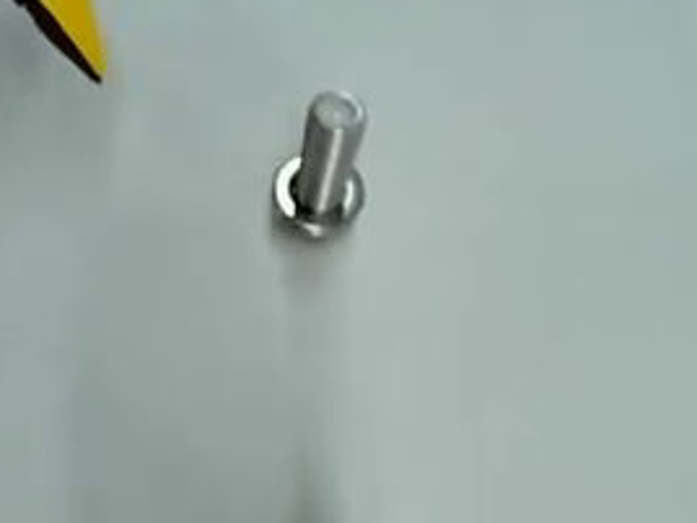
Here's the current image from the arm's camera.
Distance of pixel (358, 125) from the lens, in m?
0.173
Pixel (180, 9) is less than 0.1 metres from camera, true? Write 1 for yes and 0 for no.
0
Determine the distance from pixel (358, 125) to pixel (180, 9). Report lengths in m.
0.174
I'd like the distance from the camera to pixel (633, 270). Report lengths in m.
0.253
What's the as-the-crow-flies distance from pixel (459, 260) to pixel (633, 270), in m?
0.097
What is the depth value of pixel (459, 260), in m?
0.236
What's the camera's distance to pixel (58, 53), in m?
0.254
